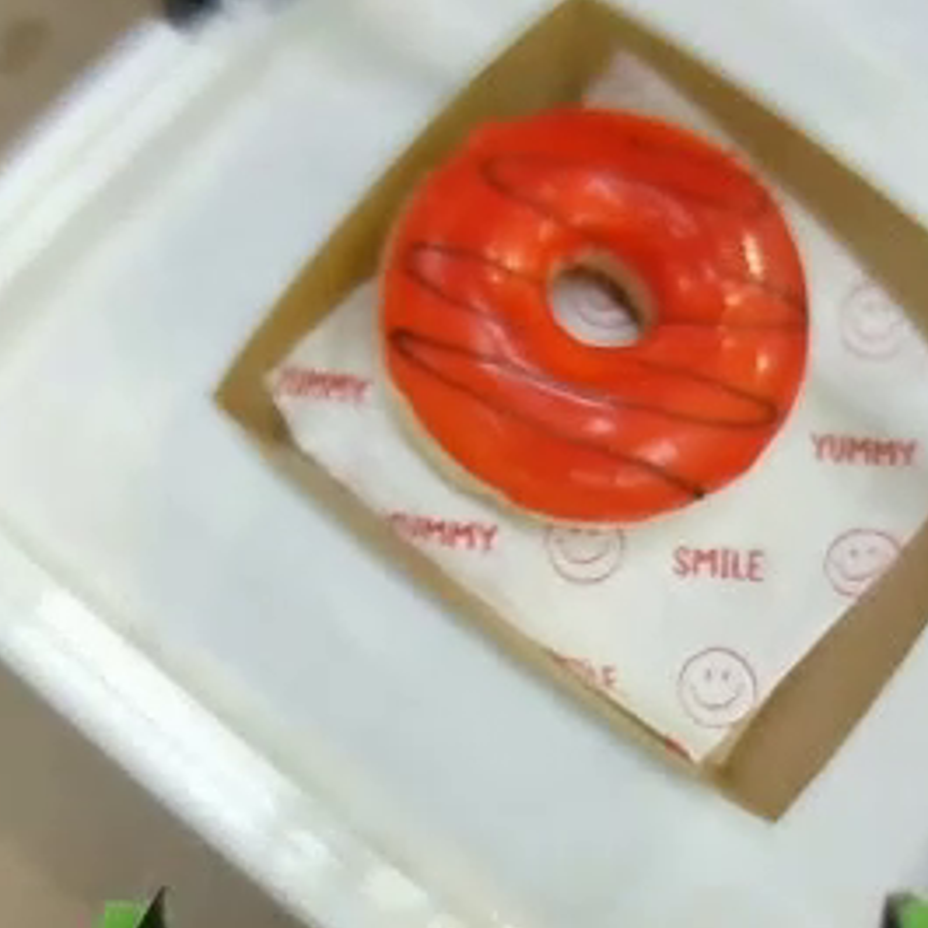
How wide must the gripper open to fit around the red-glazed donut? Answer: approximately 8.9 cm
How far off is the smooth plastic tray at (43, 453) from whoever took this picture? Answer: approximately 26.5 cm
